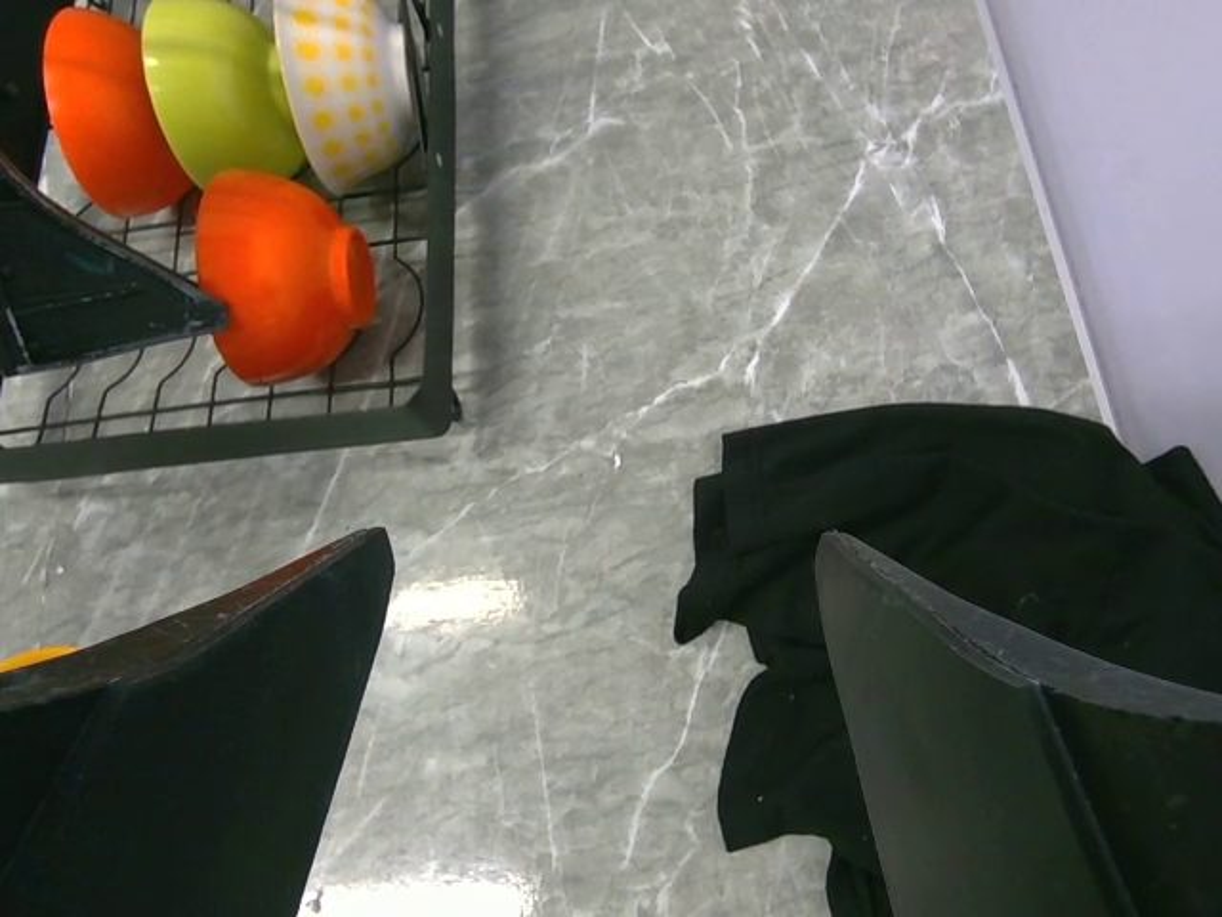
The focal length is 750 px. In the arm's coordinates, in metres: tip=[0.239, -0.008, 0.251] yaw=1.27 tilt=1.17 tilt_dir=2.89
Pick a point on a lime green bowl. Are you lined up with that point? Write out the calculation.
Lime green bowl: at (226, 86)
Going straight down, the gripper lands at: (674, 625)
Offset right in the image ≈ -0.231 m
Offset up in the image ≈ 0.276 m
Image right, in the arm's axes = (cos(yaw), sin(yaw)) = (cos(1.27), sin(1.27)) = (0.296, 0.955)
Image up, in the arm's axes = (-sin(yaw), cos(yaw)) = (-0.955, 0.296)
Move = offset right × image right + offset up × image up = -0.231 × (0.296, 0.955) + 0.276 × (-0.955, 0.296) = (-0.332, -0.139) m
Goal = tip + move = (0.239, -0.008) + (-0.332, -0.139) = (-0.093, -0.147) m
Length of the move = √((-0.332)² + (-0.139)²) = 0.360 m
Lined up (within 0.02 m)? 0.360 ≥ 0.02, so no
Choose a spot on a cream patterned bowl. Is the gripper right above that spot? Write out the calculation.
Cream patterned bowl: at (344, 77)
Going straight down, the gripper lands at: (674, 625)
Offset right in the image ≈ -0.163 m
Offset up in the image ≈ 0.272 m
Image right, in the arm's axes = (cos(yaw), sin(yaw)) = (cos(1.27), sin(1.27)) = (0.296, 0.955)
Image up, in the arm's axes = (-sin(yaw), cos(yaw)) = (-0.955, 0.296)
Move = offset right × image right + offset up × image up = -0.163 × (0.296, 0.955) + 0.272 × (-0.955, 0.296) = (-0.308, -0.075) m
Goal = tip + move = (0.239, -0.008) + (-0.308, -0.075) = (-0.069, -0.083) m
Length of the move = √((-0.308)² + (-0.075)²) = 0.317 m
Lined up (within 0.02 m)? 0.317 ≥ 0.02, so no
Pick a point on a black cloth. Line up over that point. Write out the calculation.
Black cloth: at (955, 574)
Going straight down, the gripper lands at: (674, 625)
Offset right in the image ≈ 0.135 m
Offset up in the image ≈ 0.024 m
Image right, in the arm's axes = (cos(yaw), sin(yaw)) = (cos(1.27), sin(1.27)) = (0.296, 0.955)
Image up, in the arm's axes = (-sin(yaw), cos(yaw)) = (-0.955, 0.296)
Move = offset right × image right + offset up × image up = 0.135 × (0.296, 0.955) + 0.024 × (-0.955, 0.296) = (0.017, 0.136) m
Goal = tip + move = (0.239, -0.008) + (0.017, 0.136) = (0.256, 0.128) m
Length of the move = √(0.017² + 0.136²) = 0.137 m
Lined up before moving (within 0.02 m)? 0.137 ≥ 0.02, so no
